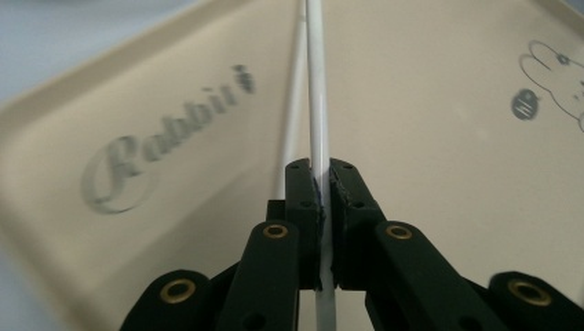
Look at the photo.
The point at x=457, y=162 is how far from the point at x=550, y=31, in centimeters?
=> ~17.4 centimeters
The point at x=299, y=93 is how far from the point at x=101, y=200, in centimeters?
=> ~11.7 centimeters
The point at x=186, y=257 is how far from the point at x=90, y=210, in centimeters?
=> ~4.8 centimeters
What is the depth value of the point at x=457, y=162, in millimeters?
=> ~181 millimeters
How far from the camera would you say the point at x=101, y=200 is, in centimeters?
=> ~13.6 centimeters
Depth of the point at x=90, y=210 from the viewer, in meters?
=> ~0.134 meters
